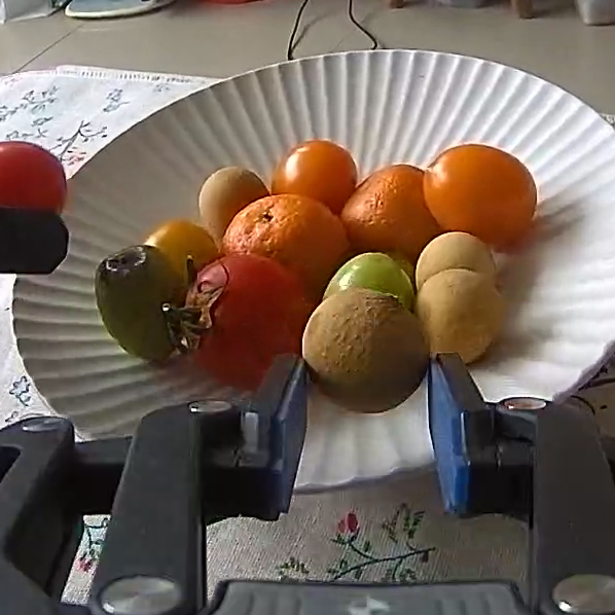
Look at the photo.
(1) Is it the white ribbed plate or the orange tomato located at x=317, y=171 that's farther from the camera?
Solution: the white ribbed plate
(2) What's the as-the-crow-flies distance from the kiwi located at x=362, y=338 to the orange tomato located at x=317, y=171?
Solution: about 13.5 cm
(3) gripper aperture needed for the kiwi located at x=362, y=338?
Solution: about 2.4 cm
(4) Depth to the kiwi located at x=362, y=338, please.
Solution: about 14.0 cm
